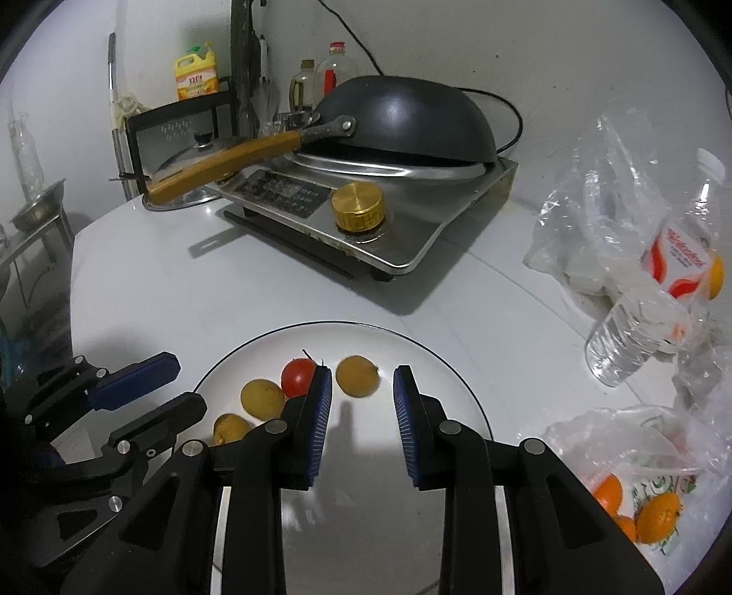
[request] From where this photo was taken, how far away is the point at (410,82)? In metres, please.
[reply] 0.284
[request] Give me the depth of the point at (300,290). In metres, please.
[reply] 0.258
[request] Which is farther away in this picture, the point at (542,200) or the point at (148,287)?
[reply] point at (542,200)
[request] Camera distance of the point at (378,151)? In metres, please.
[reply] 0.293
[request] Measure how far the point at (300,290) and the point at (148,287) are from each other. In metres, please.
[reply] 0.185
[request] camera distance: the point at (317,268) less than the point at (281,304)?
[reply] No
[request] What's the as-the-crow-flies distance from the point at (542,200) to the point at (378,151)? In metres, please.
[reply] 0.373
